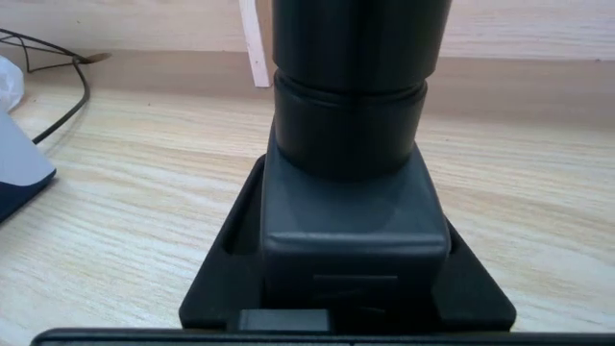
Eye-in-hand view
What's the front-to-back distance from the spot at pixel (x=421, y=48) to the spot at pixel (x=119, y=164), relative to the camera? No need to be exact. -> 8 inches
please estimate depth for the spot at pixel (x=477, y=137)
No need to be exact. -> 9 inches
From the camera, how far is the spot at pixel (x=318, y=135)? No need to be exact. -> 3 inches
